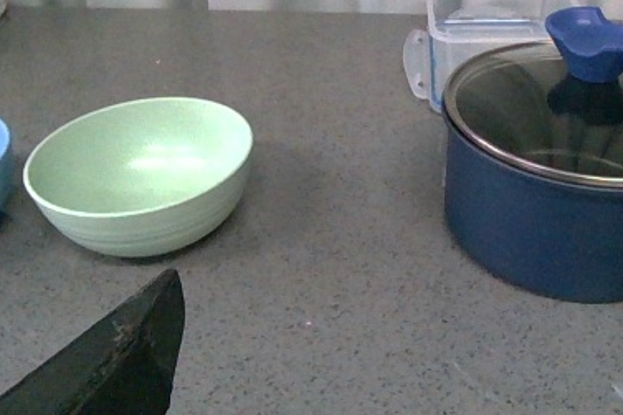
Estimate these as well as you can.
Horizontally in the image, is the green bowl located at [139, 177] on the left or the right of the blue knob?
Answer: left
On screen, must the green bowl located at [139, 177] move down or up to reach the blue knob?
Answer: up
